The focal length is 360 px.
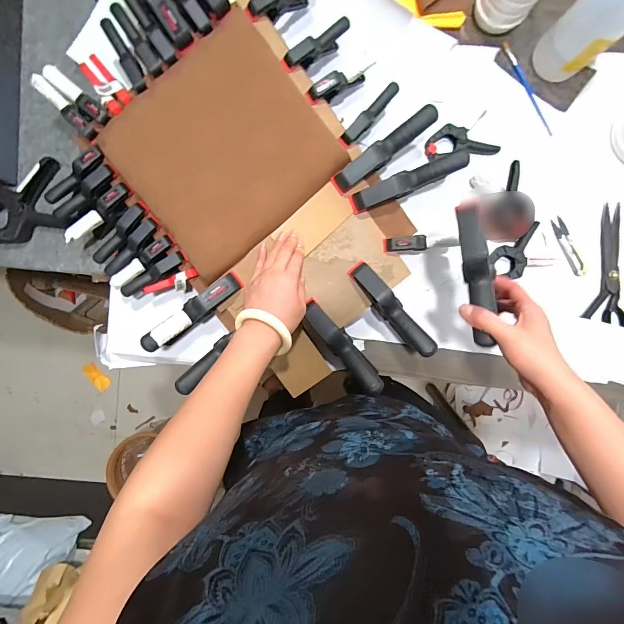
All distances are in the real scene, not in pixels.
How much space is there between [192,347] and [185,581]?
45.8 centimetres

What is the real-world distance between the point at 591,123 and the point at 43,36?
0.92 metres

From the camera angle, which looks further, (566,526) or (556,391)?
(556,391)

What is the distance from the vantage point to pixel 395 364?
62.5cm

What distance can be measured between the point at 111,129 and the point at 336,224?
347 mm

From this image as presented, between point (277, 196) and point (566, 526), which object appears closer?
point (566, 526)

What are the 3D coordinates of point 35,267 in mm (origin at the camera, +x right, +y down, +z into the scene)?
(-468, -75, 586)

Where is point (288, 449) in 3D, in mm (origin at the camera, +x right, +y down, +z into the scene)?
(-24, 136, 358)

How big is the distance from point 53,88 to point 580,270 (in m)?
0.86

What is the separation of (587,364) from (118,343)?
0.80 metres

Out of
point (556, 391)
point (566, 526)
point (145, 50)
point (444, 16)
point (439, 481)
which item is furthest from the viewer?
point (444, 16)

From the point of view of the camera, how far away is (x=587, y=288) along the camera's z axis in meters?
0.62

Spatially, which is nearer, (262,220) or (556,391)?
(556,391)

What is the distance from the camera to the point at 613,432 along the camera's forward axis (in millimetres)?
359

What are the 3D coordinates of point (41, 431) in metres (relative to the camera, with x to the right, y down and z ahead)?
(-1.175, 0.515, 1.514)

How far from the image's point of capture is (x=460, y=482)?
0.750 ft

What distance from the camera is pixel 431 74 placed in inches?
22.52

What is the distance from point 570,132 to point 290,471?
694 millimetres

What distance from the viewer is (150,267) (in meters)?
0.55

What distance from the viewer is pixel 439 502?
214mm

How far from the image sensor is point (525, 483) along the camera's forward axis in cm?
22.7

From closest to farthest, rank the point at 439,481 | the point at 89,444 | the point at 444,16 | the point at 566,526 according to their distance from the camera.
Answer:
the point at 566,526
the point at 439,481
the point at 444,16
the point at 89,444

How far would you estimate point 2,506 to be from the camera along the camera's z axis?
42.04 inches
